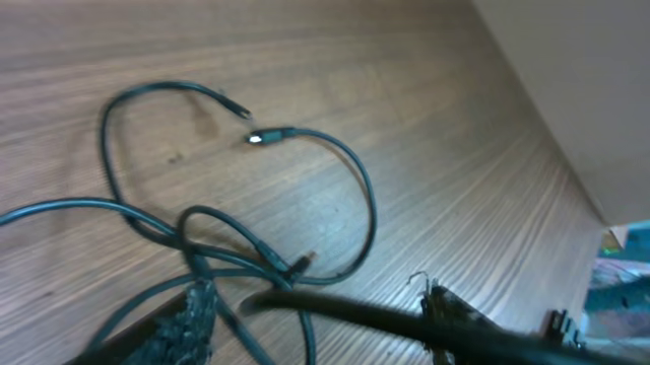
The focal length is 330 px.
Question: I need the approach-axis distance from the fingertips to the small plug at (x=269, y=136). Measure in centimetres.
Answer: I'd say 22.0 cm.

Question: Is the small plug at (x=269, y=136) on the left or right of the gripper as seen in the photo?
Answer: Left, judging by the image.

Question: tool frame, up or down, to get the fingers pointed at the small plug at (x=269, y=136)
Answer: You'd move down.

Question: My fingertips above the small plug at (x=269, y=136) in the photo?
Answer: No.

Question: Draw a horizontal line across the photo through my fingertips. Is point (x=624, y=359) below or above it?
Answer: In the photo, point (x=624, y=359) is below the fingertips.

